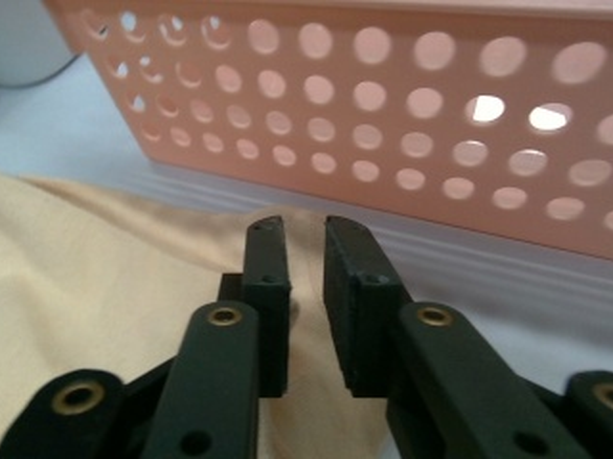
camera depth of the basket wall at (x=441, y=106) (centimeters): 11.5
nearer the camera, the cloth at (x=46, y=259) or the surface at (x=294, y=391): surface at (x=294, y=391)
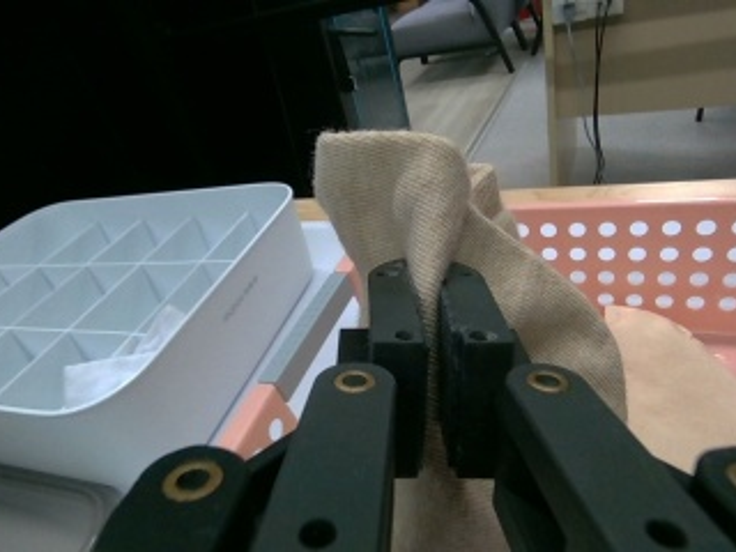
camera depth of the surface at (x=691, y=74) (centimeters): 125.3
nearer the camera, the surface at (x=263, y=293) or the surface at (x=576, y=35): surface at (x=263, y=293)
